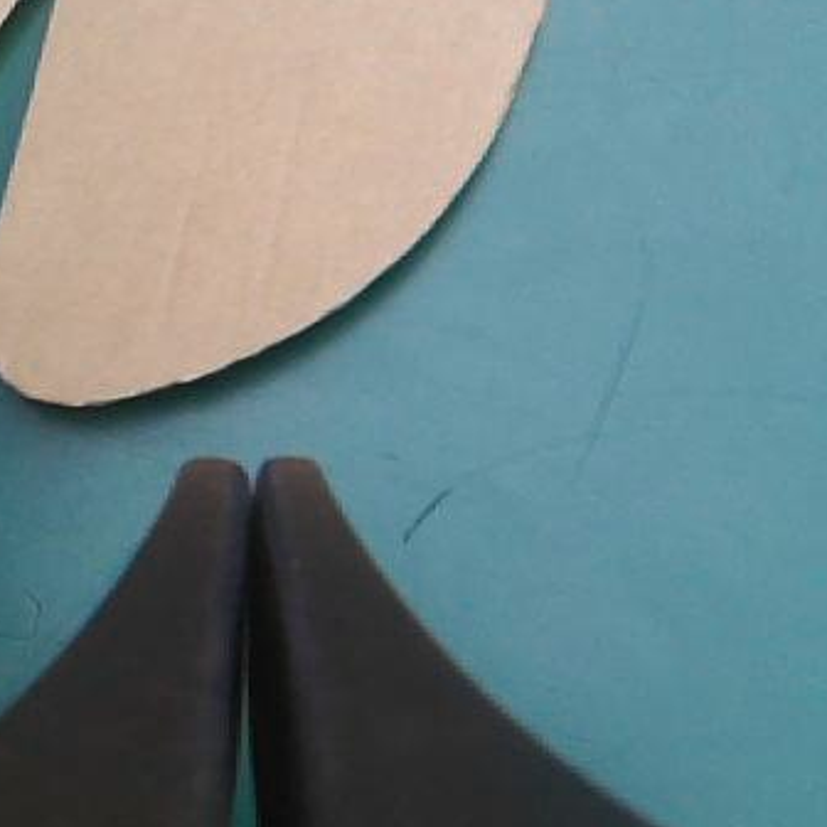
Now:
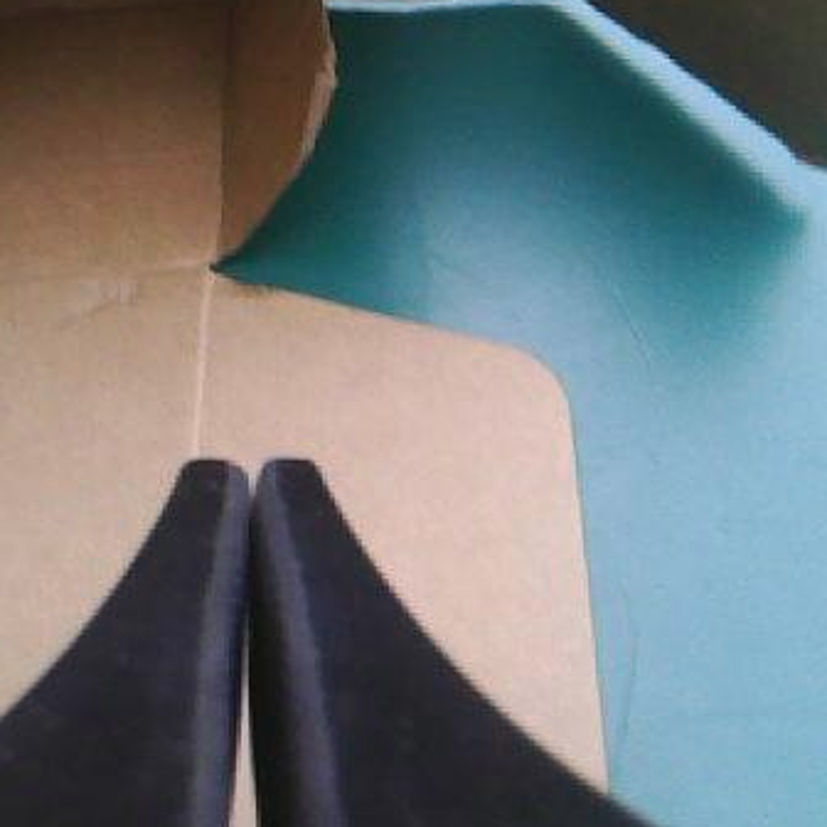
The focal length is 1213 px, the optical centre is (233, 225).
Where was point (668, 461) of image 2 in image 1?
[731, 108]
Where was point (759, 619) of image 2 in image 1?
[811, 308]
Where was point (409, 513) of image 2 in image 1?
[386, 124]
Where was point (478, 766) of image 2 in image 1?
on the gripper
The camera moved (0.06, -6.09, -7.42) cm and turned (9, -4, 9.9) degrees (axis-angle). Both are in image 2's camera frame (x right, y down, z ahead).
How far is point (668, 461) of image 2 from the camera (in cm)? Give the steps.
Same point in image 1: (731, 108)
Lens distortion: small
Corrected for the turn = (731, 108) rotated by (-9, 4, -9.9) degrees = (816, 204)
Shift in y = 204 - 461 = -257 px
Pixels from centre = 204 - 225 = -21 px
Depth = (focal length * move down - pixels from centre * move ahead) / shift = (1213 * (-6.09) - (-21) * (-7.42)) / (-257) = (-7387.17 - 155.82) / (-257) = -7542.99 / (-257) = 29.4 cm
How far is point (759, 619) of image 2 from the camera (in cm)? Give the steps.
Same point in image 1: (811, 308)
Lens distortion: small
Corrected for the turn = (811, 308) rotated by (-9, 4, -9.9) degrees = (953, 394)
Shift in y = 394 - 619 = -225 px
Pixels from centre = 394 - 225 = 169 px
Depth = (focal length * move down - pixels from centre * move ahead) / shift = (1213 * (-6.09) - 169 * (-7.42)) / (-225) = (-7387.17 - (-1253.98)) / (-225) = -6133.19 / (-225) = 27.3 cm
